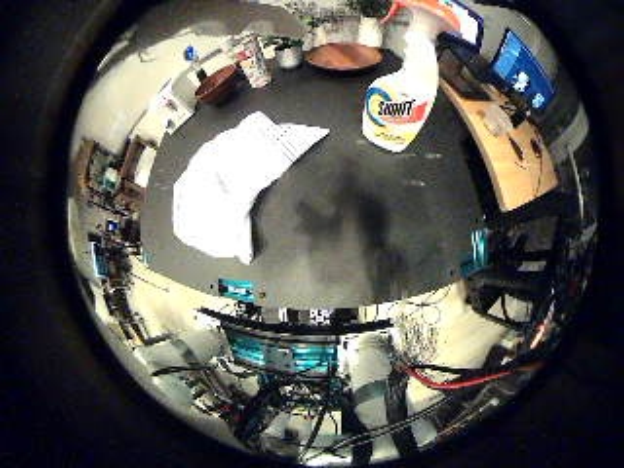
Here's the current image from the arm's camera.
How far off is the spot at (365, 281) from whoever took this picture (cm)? About 23.0 centimeters.
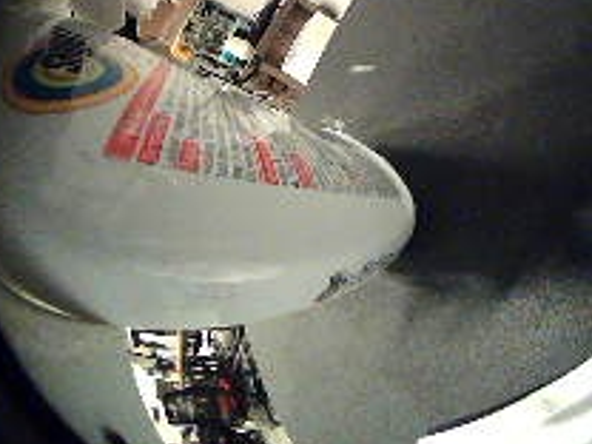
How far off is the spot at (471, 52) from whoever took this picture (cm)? About 7.2 centimeters.
